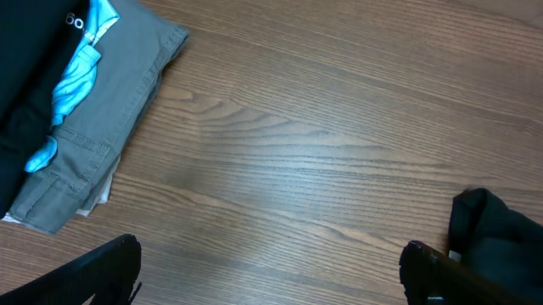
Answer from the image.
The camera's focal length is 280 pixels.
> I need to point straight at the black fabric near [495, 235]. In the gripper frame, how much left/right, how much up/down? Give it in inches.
right: 11.4 in, then down: 7.1 in
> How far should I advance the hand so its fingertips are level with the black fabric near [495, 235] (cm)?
20.0 cm
